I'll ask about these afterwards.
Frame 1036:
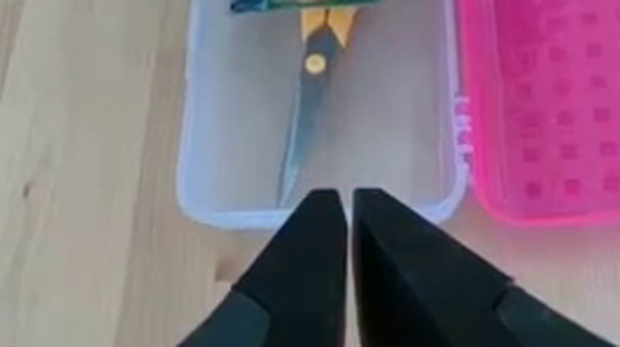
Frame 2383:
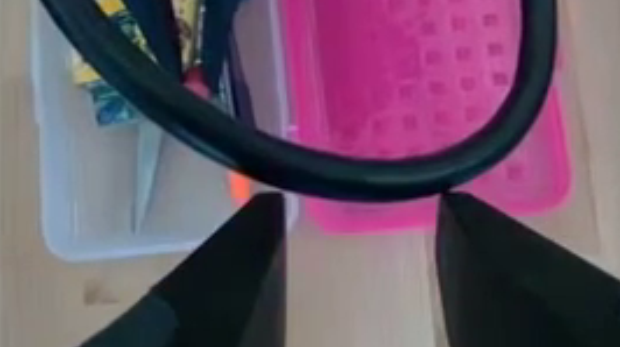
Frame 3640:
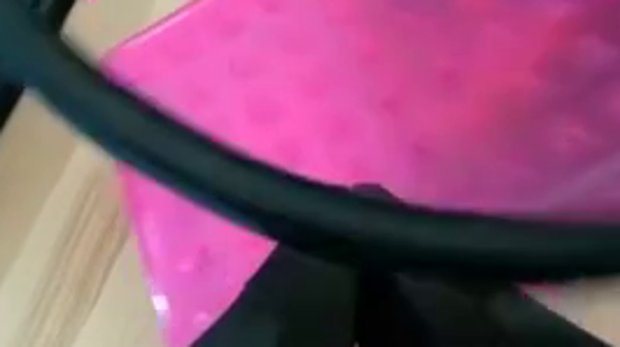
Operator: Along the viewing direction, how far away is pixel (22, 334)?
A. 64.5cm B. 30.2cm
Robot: B
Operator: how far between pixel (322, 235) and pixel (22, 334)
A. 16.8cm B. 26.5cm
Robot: B
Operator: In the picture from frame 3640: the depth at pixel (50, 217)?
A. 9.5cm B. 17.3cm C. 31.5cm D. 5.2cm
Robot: C
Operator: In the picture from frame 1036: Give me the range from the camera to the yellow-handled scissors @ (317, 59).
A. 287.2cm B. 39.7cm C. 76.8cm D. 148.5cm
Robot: B
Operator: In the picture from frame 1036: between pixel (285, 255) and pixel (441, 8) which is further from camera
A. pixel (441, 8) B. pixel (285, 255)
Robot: A
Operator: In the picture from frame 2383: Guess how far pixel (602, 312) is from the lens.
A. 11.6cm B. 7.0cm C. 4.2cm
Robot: B
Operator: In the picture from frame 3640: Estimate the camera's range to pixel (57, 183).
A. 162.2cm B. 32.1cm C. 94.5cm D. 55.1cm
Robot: B
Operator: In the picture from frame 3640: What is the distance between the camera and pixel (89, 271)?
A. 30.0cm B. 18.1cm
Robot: A
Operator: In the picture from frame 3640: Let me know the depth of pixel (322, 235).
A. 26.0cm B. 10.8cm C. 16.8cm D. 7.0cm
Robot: D
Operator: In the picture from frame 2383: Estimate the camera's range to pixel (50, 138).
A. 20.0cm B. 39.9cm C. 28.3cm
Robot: B
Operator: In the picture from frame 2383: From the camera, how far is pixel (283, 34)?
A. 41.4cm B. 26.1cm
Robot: A
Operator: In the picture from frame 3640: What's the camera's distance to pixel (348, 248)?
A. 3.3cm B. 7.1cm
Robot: B
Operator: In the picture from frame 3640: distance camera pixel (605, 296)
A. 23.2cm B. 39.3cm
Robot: A
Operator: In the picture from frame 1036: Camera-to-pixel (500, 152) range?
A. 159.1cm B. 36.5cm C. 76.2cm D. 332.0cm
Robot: B
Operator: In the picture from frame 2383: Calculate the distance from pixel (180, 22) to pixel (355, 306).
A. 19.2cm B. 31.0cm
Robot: A
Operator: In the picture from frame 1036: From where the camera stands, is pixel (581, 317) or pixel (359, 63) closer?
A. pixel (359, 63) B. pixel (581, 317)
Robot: B
